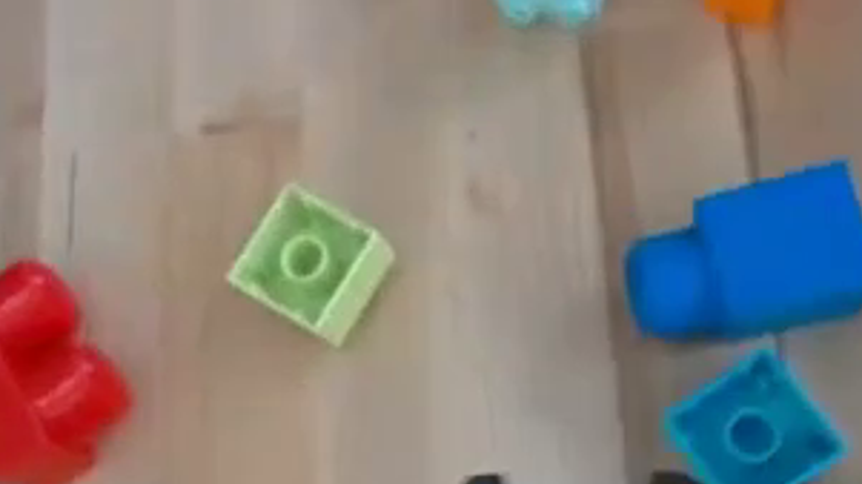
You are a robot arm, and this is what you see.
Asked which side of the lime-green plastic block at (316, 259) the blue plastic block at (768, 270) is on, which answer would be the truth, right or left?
Right
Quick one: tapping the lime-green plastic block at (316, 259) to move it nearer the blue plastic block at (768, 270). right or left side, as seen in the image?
Left
